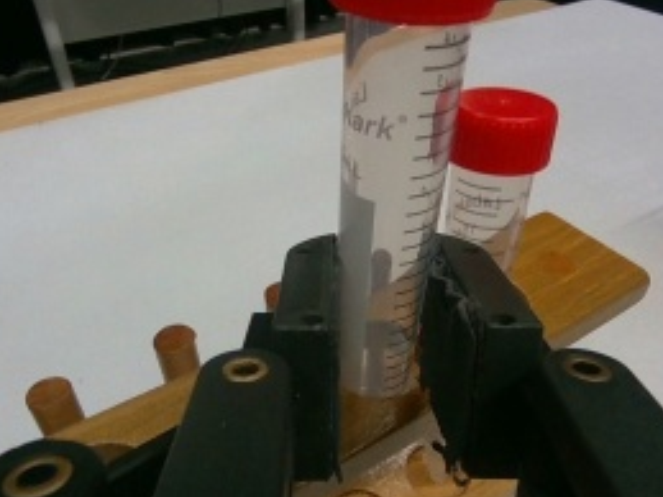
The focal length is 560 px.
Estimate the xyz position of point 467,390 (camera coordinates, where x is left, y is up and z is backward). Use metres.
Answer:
(-0.019, -0.020, -0.076)

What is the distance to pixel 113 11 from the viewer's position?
5.275 feet

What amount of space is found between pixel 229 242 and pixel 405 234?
0.701ft

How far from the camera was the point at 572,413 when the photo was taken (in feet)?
0.200

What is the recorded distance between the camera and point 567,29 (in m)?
0.551

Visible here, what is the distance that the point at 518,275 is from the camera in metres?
0.139

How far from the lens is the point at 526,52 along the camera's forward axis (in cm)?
50.0

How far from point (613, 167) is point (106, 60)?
2.036m

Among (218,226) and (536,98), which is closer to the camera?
(536,98)

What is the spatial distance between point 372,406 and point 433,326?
0.019m

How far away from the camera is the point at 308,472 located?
0.082 m

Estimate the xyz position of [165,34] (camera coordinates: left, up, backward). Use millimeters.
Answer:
(632, 811, -2130)

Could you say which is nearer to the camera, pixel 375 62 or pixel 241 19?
pixel 375 62

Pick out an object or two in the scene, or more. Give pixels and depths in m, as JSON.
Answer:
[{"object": "shorter tube", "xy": [495, 175], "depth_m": 0.104}]

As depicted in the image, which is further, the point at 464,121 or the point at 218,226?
the point at 218,226

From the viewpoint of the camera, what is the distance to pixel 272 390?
0.066m

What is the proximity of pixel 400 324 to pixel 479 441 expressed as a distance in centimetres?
2.4

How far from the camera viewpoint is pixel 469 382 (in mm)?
75
